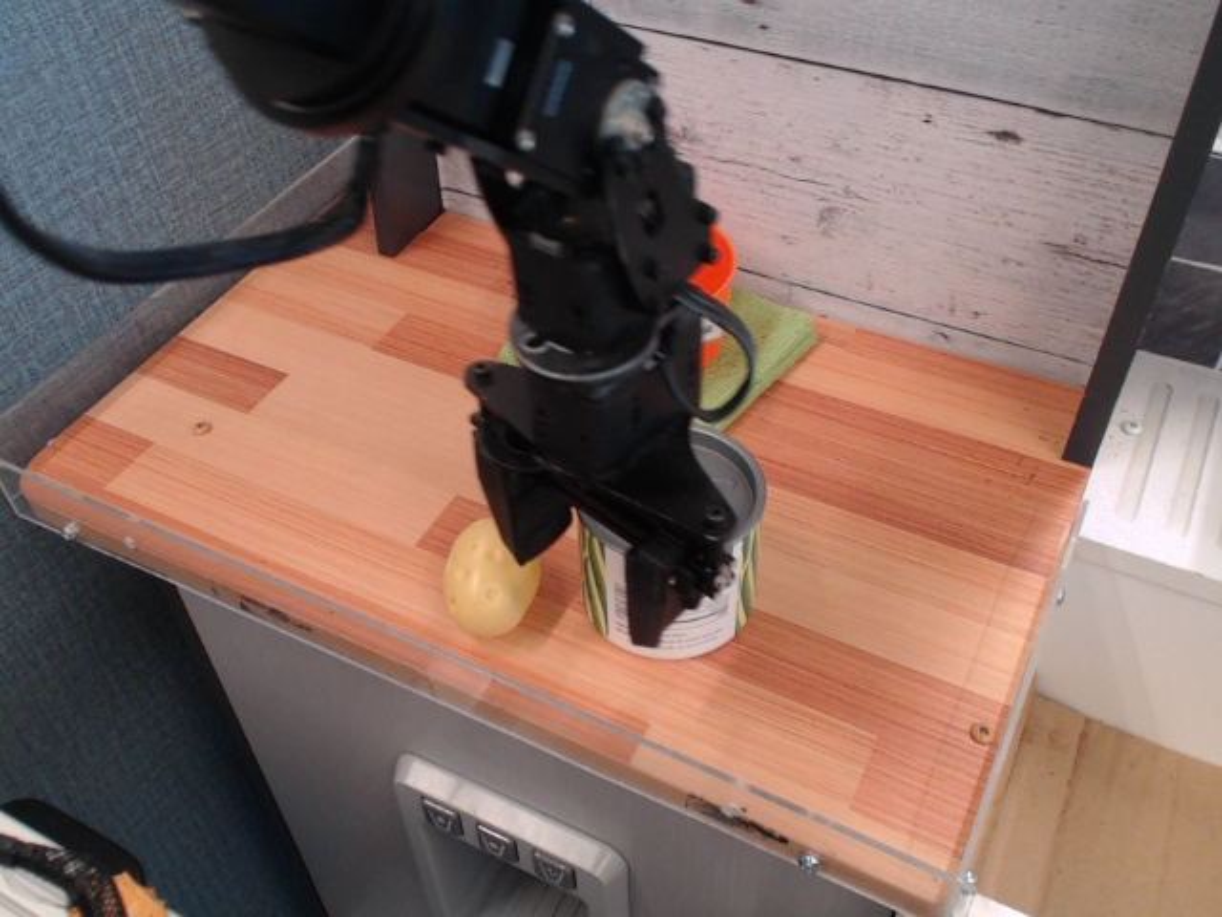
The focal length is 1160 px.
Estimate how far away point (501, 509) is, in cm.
37.6
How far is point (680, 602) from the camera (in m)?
0.368
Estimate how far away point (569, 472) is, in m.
0.332
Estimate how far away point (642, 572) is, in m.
0.332
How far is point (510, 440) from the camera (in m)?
0.362
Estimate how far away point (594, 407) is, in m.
0.307
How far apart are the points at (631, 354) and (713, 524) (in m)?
0.053
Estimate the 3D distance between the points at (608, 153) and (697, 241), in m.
0.056
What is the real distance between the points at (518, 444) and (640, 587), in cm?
6.2
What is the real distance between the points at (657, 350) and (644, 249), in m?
0.047
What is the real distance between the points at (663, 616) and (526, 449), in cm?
6.8
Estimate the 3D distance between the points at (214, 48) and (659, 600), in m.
0.199
